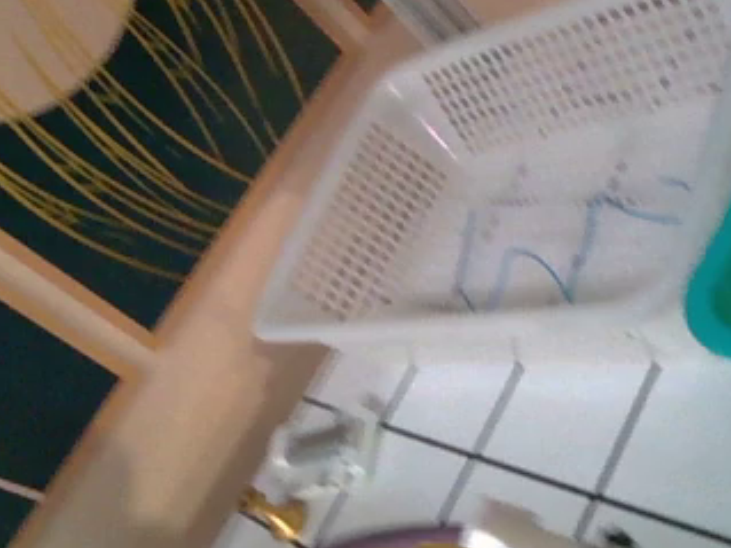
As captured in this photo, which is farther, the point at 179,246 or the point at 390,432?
the point at 179,246

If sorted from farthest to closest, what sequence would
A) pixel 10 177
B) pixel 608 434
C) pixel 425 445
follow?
pixel 10 177 → pixel 425 445 → pixel 608 434

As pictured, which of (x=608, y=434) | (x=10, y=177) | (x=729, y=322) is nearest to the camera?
(x=729, y=322)

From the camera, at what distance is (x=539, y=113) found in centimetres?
68.8

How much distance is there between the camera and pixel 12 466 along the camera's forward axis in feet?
2.264

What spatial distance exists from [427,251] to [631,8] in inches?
9.76

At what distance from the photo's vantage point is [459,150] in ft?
2.472

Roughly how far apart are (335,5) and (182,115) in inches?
7.22

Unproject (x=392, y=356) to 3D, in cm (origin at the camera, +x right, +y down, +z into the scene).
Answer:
(2.1, 6.2, 68.2)

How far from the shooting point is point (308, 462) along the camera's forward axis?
2.135ft

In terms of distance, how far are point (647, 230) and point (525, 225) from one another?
11.3 centimetres

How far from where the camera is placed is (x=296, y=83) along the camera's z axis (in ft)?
2.642

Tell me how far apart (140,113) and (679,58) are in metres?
0.412

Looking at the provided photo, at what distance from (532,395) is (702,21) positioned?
0.257 meters

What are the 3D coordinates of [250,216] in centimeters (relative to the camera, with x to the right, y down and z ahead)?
(-9.9, -5.0, 78.9)

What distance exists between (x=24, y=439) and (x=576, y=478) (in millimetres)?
421

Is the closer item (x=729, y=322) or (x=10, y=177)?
(x=729, y=322)

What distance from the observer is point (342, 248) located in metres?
0.704

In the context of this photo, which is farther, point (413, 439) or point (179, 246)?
point (179, 246)

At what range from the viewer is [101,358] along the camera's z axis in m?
0.723

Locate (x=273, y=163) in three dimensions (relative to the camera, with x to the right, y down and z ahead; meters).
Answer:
(-0.080, -0.097, 0.797)

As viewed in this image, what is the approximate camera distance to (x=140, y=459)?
2.448 feet

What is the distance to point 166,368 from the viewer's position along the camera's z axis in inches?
29.70
